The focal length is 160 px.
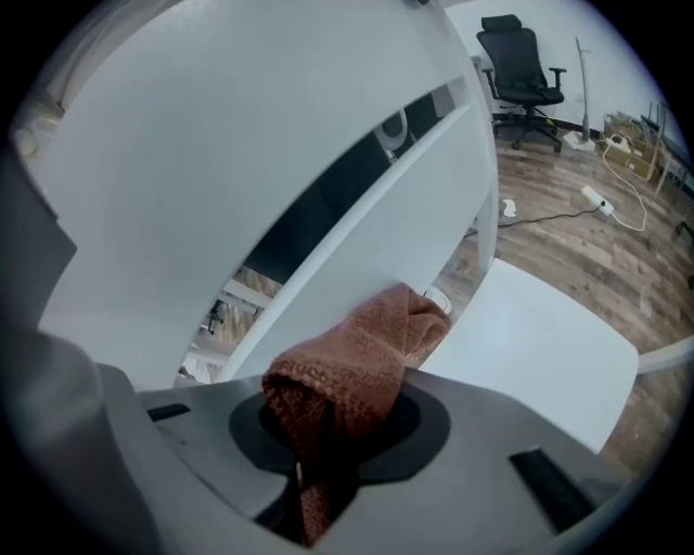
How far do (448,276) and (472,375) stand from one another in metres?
0.53

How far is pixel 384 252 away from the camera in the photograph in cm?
9.1

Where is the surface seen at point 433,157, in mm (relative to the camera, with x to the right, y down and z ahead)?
(53, -72, 80)

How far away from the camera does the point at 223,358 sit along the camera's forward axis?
733 millimetres

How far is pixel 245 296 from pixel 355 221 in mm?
811

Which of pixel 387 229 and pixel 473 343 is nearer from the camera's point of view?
pixel 387 229

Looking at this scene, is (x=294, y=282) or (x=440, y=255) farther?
(x=440, y=255)

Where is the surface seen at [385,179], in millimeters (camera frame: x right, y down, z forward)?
(20, -50, 77)

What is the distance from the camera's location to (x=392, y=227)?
0.284ft

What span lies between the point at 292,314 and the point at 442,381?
0.08 metres

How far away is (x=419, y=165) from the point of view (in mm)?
78

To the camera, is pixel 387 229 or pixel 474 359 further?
pixel 474 359

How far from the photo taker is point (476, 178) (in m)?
0.11

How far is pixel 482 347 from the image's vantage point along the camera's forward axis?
0.22 meters

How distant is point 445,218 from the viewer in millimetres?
109

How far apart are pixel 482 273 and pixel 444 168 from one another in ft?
0.90

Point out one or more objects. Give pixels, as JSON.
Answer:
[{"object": "brown cloth", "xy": [360, 349]}]

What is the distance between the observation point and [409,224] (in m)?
0.09
